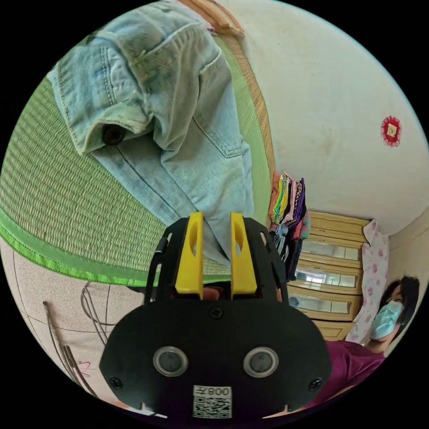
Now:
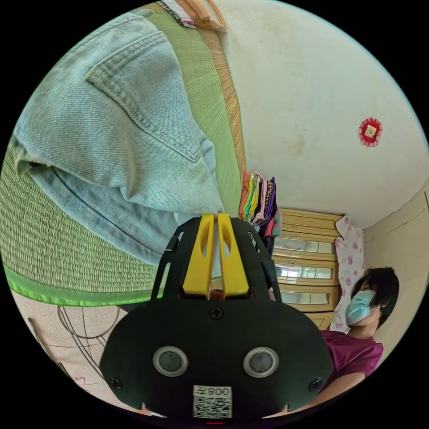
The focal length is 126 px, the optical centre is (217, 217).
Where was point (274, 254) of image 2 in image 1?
[301, 258]
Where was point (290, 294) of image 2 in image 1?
[312, 300]
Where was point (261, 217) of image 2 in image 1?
[290, 218]
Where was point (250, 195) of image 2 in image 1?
[280, 196]
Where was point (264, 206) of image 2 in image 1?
[293, 207]
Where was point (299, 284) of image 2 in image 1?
[322, 290]
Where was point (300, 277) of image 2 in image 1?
[324, 283]
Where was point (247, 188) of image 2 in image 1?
[276, 189]
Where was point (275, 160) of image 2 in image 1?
[304, 161]
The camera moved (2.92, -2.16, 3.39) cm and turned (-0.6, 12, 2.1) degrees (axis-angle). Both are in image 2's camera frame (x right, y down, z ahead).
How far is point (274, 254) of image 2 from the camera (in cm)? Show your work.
In image 1: (301, 258)
Lens distortion: too large to triangulate
Estimated depth ≈ 176.3 cm
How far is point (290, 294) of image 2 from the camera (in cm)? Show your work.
In image 1: (312, 300)
Lens distortion: too large to triangulate
Estimated depth ≈ 146.7 cm
